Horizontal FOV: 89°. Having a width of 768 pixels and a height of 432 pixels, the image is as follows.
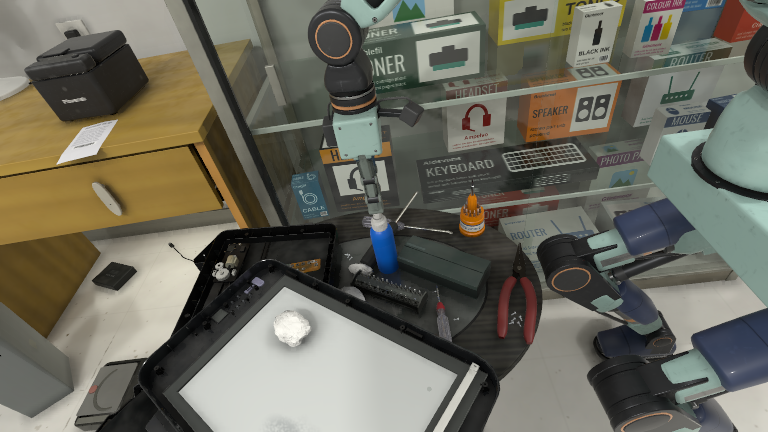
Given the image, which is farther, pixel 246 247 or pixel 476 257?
pixel 246 247

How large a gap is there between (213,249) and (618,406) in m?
0.810

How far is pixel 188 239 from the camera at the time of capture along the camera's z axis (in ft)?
5.595

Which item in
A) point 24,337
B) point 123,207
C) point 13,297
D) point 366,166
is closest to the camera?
point 366,166

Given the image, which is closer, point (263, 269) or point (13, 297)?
point (263, 269)

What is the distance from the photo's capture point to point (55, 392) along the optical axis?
119.3cm

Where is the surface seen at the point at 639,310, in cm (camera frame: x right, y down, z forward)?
(58.9, 21.8, 89.7)

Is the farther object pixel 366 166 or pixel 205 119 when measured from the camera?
pixel 205 119

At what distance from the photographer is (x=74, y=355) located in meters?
1.334

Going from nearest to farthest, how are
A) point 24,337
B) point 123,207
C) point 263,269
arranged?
point 263,269
point 123,207
point 24,337

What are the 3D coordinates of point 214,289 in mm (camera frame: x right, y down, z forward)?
(-340, 148, 781)

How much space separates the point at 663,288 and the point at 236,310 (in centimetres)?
124.4

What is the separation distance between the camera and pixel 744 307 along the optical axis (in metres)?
1.114

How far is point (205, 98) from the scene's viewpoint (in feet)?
2.907

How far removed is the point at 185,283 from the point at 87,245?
1.741 feet

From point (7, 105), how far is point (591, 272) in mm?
1536

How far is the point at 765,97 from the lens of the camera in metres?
0.469

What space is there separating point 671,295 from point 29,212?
1708 millimetres

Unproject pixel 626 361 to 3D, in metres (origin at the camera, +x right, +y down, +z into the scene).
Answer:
(0.398, 0.239, 0.638)

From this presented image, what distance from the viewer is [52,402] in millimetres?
1203

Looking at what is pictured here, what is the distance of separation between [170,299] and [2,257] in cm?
53.0

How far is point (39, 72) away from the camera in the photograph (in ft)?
2.679

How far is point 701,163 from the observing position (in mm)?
538
